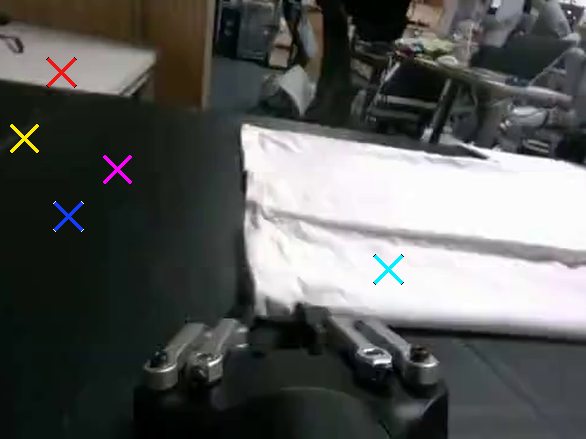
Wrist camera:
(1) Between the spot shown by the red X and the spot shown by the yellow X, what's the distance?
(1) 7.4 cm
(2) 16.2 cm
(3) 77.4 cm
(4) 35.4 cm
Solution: (4)
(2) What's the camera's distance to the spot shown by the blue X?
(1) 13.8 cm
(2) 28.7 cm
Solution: (2)
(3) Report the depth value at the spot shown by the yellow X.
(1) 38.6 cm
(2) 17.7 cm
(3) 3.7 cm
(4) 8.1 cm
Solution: (1)
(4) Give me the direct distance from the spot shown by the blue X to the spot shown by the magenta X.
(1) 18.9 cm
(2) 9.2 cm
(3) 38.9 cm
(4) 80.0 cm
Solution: (2)
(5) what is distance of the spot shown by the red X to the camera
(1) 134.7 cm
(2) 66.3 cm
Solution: (2)
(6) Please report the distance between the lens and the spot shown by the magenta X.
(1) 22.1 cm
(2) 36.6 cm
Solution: (2)
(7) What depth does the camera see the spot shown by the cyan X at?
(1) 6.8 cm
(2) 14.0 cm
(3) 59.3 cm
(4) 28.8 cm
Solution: (4)
